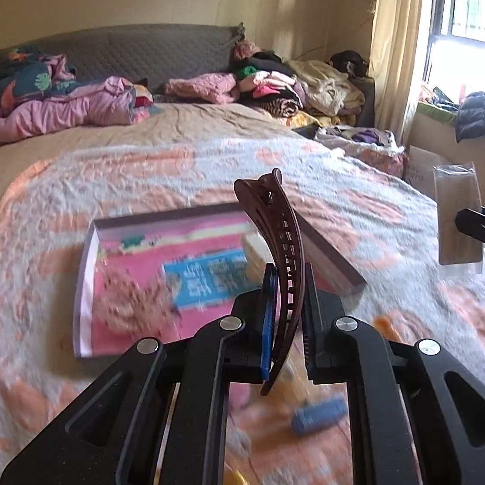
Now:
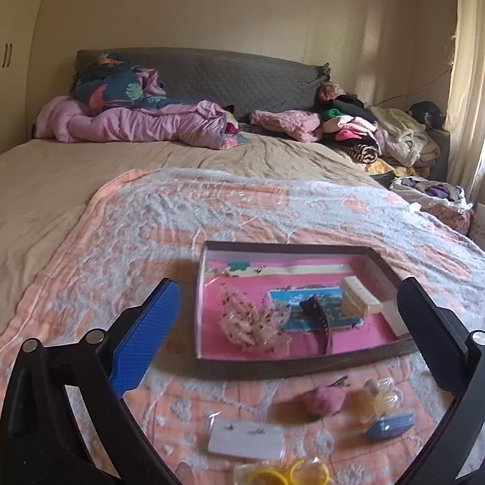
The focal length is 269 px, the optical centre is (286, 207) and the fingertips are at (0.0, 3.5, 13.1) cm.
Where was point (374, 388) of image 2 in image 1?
[287, 370]
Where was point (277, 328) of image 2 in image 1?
[164, 307]
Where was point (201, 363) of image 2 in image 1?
[86, 360]
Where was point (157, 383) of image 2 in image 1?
[52, 388]
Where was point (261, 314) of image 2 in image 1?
[148, 293]
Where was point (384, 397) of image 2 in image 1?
[301, 381]
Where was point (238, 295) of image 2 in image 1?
[120, 275]
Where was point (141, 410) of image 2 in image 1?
[42, 421]
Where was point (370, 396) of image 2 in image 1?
[284, 381]
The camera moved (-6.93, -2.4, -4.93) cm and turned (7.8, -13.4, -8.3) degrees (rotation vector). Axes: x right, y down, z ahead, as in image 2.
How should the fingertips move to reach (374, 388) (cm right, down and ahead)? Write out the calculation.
Match in image 1: (287, 370)
Lens distortion: too large to triangulate
Depth by eye ≈ 21.8 cm
Right of the camera ≈ 9.0 cm
Down from the camera ≈ 18.5 cm
From the fingertips = (right, down, depth) - fingertips = (9.0, 18.5, 21.8) - (0.0, 3.5, 13.1) = (9.0, 15.0, 8.7) cm
Between the fingers? no
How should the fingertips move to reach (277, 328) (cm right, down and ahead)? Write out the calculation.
Match in image 1: (164, 307)
Lens distortion: too large to triangulate
Depth by eye ≈ 28.3 cm
Right of the camera ≈ -1.1 cm
Down from the camera ≈ 13.7 cm
From the fingertips = (right, down, depth) - fingertips = (-1.1, 13.7, 28.3) - (0.0, 3.5, 13.1) = (-1.1, 10.2, 15.2) cm
Between the fingers? no
